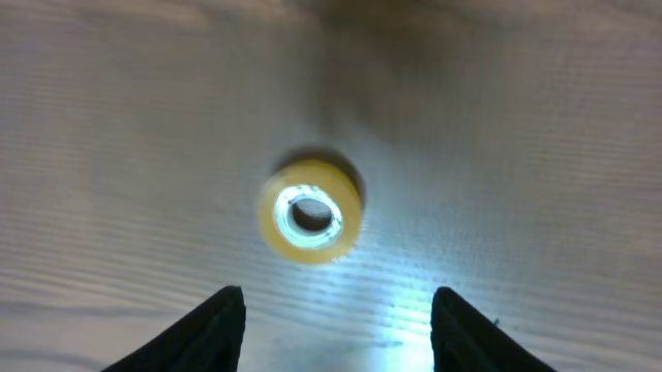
<question>Would you say pixel (125, 186) sits under 300 mm away from the camera?
a. No b. Yes</question>
<answer>b. Yes</answer>
<question>What is the true 3D distance from pixel (36, 253) to pixel (288, 142)?
a. 283 mm b. 417 mm c. 192 mm d. 616 mm</question>
<answer>c. 192 mm</answer>
<question>Compute the depth of pixel (312, 58) in camera coordinates.
a. 174 mm b. 117 mm c. 258 mm d. 79 mm</question>
<answer>a. 174 mm</answer>
<question>How far is pixel (476, 324) from where the picture was taken?
a. 142 mm b. 71 mm c. 101 mm</question>
<answer>b. 71 mm</answer>
<question>For the log: distance between pixel (312, 58) and pixel (125, 186)?
a. 280 mm b. 569 mm c. 68 mm d. 137 mm</question>
<answer>d. 137 mm</answer>
<question>distance from camera to pixel (288, 142)?
a. 185 mm b. 836 mm c. 394 mm</question>
<answer>a. 185 mm</answer>
